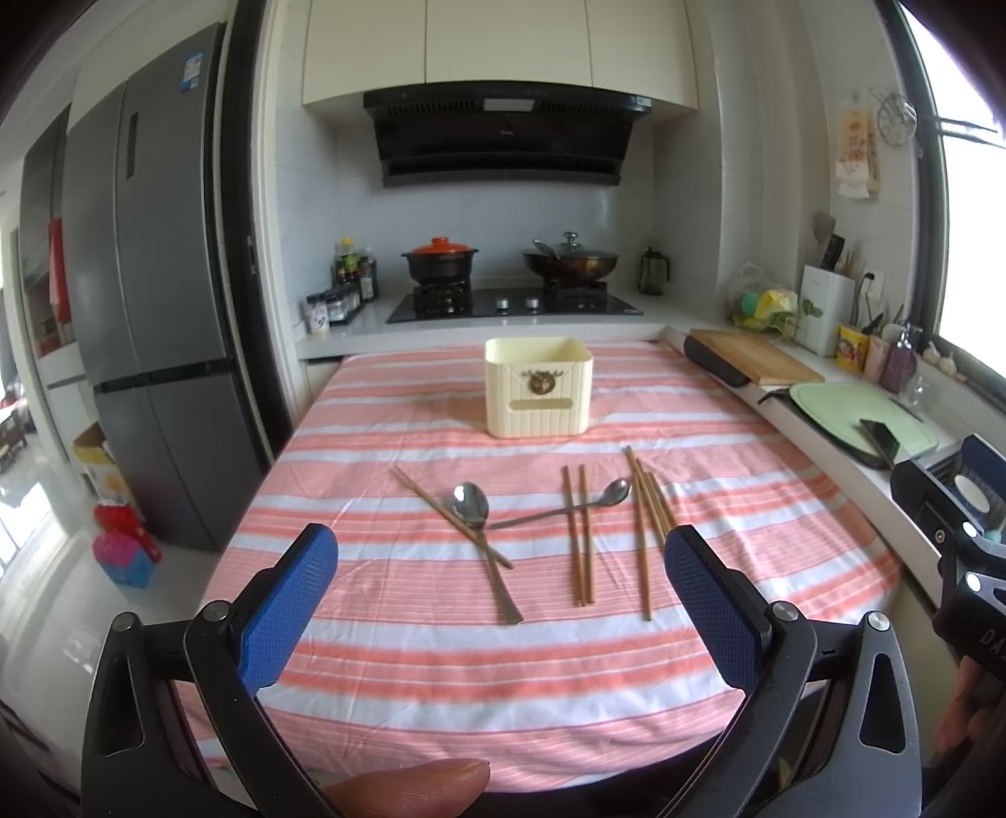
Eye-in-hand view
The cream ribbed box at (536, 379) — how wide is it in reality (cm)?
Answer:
15.7
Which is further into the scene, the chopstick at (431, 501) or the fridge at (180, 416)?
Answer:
fridge
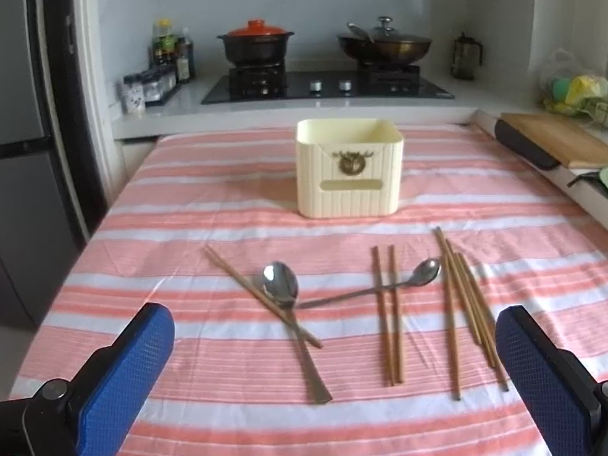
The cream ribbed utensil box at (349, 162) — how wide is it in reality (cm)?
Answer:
15.8
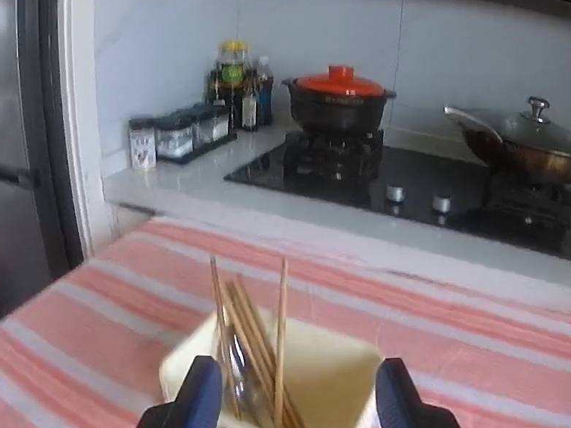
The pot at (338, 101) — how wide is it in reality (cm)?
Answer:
20.6
